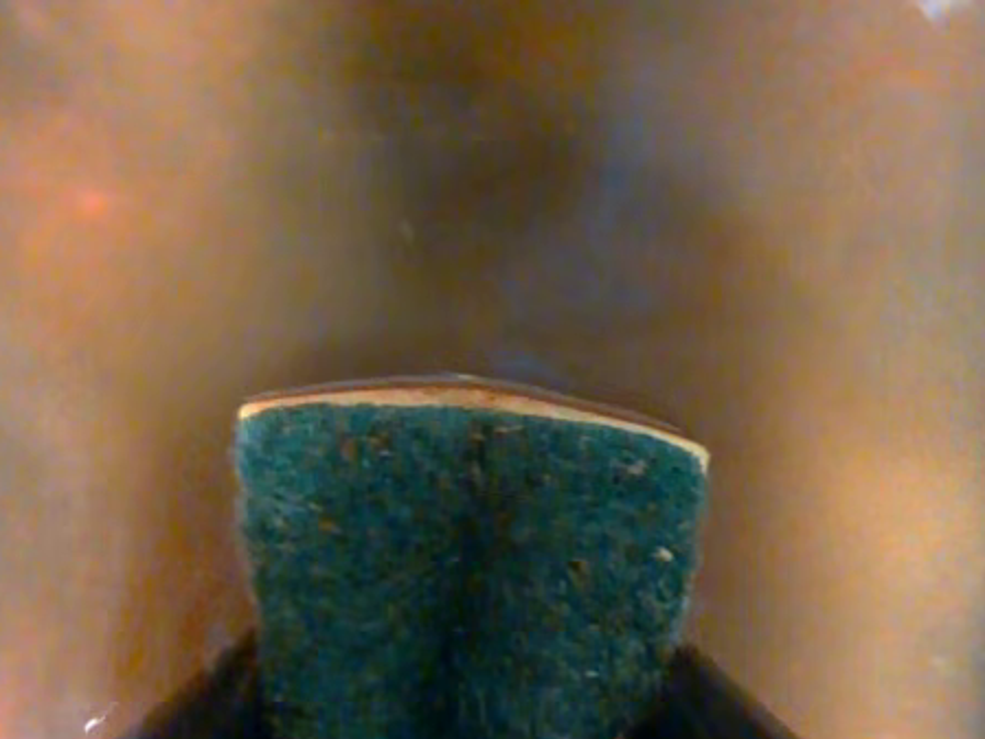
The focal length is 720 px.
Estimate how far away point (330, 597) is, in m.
0.070
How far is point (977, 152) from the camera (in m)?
0.109
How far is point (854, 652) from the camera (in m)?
0.102
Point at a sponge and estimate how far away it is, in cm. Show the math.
Position in the image: (470, 507)
Edge pixels: (255, 583), (687, 583)
Apparent size = 687 - 255 = 432 px
Physical size ≈ 4.3 cm
Depth = focal length · physical size / apparent size = 720 · 4.3 / 432 = 7.2 cm
